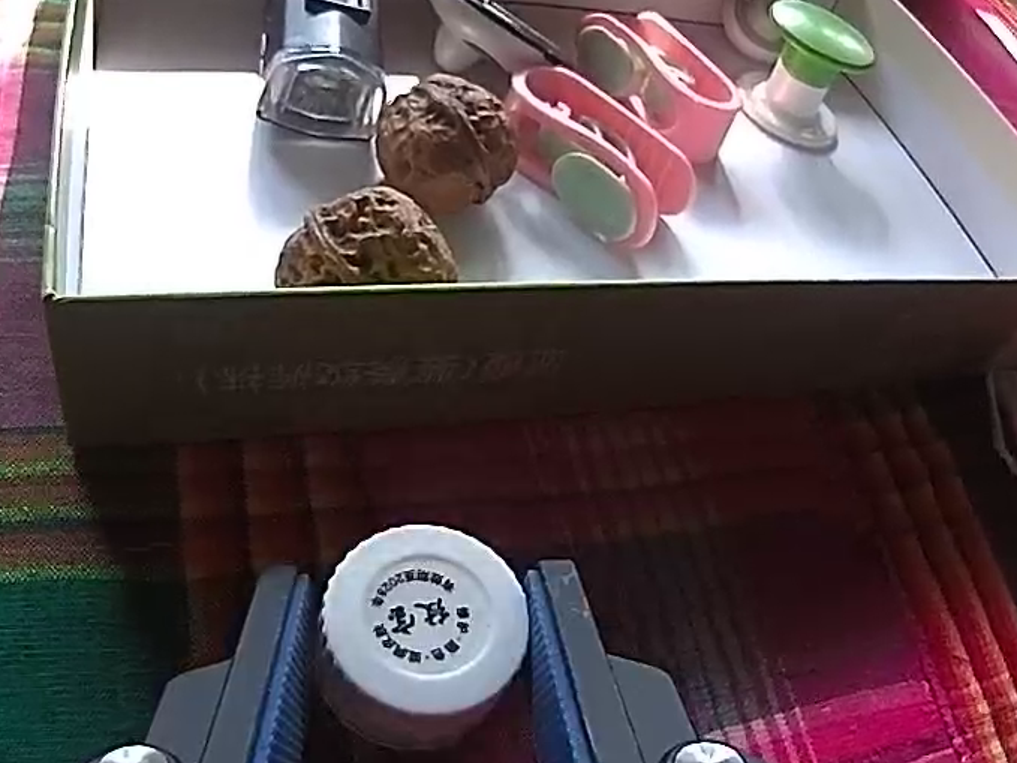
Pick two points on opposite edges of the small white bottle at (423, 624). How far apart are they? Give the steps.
Physical size ≈ 2.9 cm
Edges: (423, 525), (423, 748)
Size in the image = 748 − 525 = 223 px
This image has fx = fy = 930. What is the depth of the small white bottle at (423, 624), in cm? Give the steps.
Depth = focal length × physical size ÷ size in the image = 930 × 2.9 ÷ 223 = 12.1 cm
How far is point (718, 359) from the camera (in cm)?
16.1
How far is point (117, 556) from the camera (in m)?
0.135
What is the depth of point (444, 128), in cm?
17.8
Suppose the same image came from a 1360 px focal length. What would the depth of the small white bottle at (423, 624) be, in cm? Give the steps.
Depth = focal length × physical size ÷ size in the image = 1360 × 2.9 ÷ 223 = 17.7 cm
